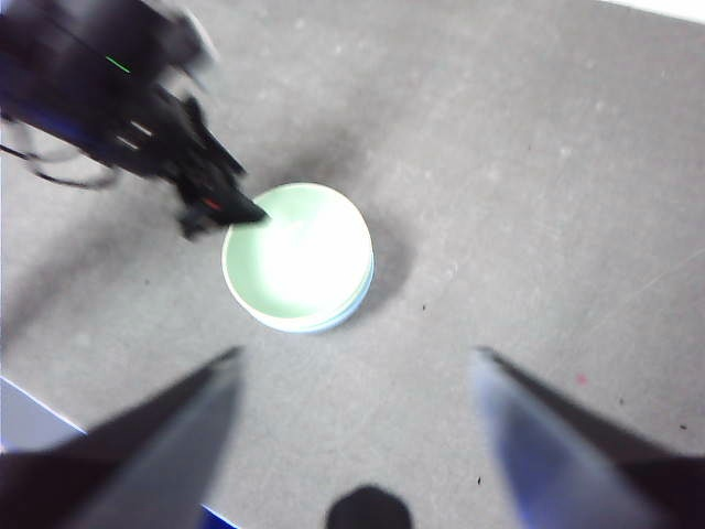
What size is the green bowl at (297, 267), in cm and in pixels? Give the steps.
True size ≈ 13.8 cm
Opposite edges: (229, 289), (365, 225)
Size in pixels = sqrt((365 - 229)^2 + (289 - 225)^2) = 150 px
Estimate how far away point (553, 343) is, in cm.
47.3
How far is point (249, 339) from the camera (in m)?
0.500
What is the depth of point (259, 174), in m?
0.590
